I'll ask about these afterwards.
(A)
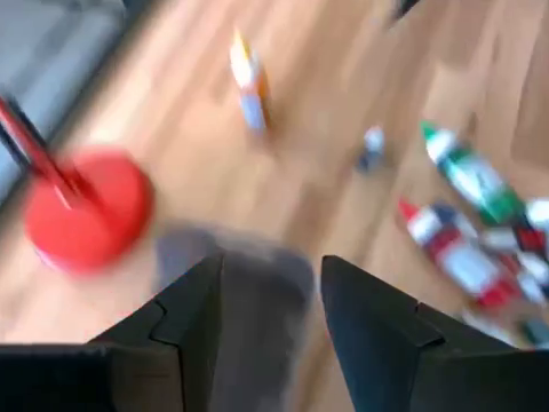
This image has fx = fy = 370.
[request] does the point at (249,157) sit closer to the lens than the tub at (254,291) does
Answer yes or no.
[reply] no
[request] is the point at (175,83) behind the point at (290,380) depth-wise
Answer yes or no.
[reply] yes
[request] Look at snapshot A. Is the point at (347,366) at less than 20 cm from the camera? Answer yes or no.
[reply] yes
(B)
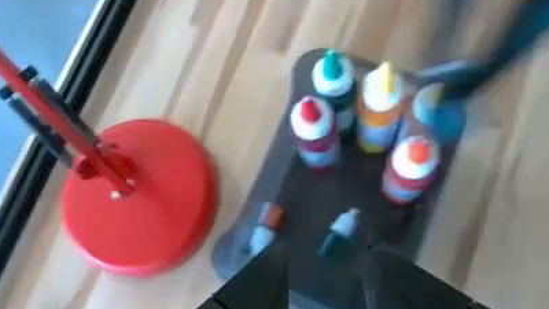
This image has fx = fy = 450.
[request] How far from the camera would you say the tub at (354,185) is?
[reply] about 39.7 cm
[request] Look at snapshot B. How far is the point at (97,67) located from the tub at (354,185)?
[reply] about 29.6 cm
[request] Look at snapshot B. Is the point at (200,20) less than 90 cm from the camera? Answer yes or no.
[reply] yes
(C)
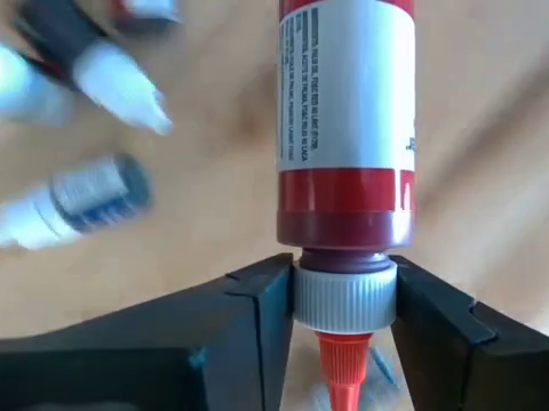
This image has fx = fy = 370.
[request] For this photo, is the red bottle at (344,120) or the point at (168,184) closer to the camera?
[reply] the red bottle at (344,120)
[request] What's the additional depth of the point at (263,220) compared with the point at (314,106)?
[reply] about 5.7 cm
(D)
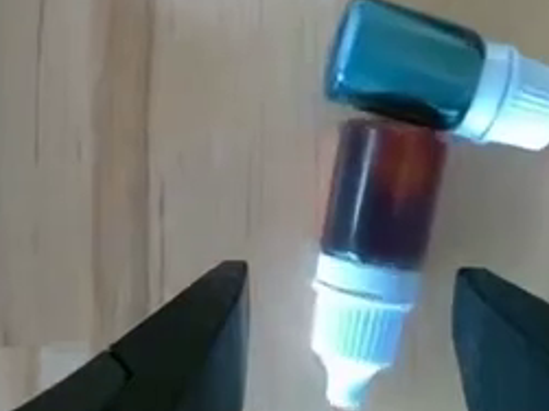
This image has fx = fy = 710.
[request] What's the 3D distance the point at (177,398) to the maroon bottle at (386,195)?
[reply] about 5.8 cm
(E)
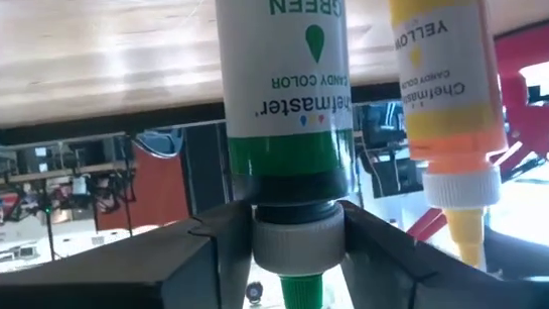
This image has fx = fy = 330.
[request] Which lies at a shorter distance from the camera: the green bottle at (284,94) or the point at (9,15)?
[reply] the green bottle at (284,94)
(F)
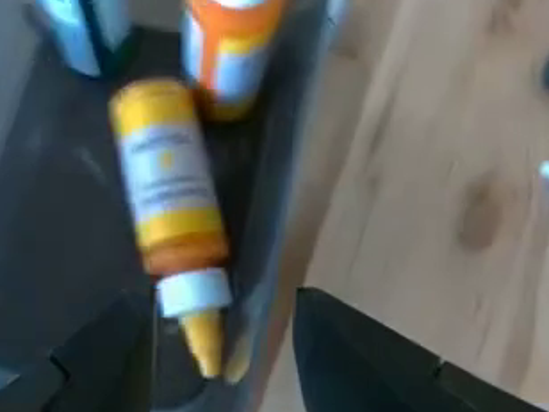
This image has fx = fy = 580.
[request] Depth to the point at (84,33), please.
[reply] about 23.7 cm
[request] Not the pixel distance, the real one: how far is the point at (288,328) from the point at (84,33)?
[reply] about 15.4 cm
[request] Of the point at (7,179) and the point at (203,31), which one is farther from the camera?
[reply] the point at (7,179)
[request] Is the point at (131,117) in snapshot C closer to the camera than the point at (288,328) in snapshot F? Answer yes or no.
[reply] yes
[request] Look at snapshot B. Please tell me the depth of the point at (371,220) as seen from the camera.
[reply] about 38.5 cm
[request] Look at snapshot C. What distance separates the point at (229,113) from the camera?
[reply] about 13.2 cm
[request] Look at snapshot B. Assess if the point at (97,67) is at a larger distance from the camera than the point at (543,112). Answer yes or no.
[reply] yes
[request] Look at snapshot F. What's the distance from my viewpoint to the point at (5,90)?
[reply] about 26.7 cm
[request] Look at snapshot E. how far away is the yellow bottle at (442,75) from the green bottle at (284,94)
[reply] about 7.3 cm
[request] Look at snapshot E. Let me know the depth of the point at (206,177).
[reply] about 360.9 cm
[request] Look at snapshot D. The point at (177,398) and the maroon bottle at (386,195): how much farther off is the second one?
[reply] about 4.8 cm
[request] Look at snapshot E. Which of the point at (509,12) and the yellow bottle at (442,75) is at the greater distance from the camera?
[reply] the point at (509,12)
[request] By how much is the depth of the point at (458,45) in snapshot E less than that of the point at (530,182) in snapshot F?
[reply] 16.8 cm
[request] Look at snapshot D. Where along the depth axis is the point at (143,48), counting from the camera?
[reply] about 12.5 cm
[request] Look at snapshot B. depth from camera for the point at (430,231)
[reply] about 37.3 cm
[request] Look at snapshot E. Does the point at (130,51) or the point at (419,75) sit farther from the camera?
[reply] the point at (130,51)
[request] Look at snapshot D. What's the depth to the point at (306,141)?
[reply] about 12.7 cm
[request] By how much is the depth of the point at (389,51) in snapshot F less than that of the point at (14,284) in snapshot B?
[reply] 12.9 cm
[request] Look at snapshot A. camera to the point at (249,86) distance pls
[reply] about 36.9 cm
